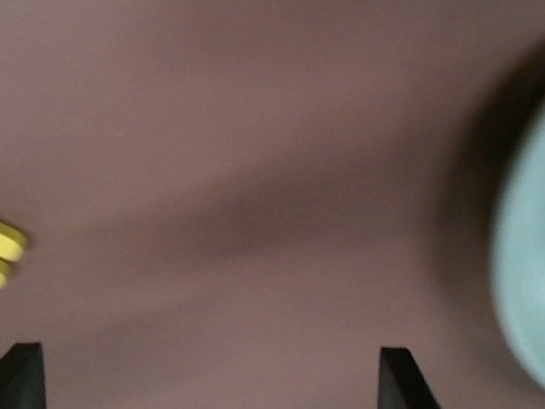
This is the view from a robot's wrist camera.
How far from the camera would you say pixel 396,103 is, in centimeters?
21.6 cm
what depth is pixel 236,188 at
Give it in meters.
0.223 m
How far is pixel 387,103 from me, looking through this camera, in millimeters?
216 mm
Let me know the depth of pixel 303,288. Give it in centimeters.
24.6 cm
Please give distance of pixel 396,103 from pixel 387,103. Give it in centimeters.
0.3 cm
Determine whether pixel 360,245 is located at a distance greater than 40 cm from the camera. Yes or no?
No
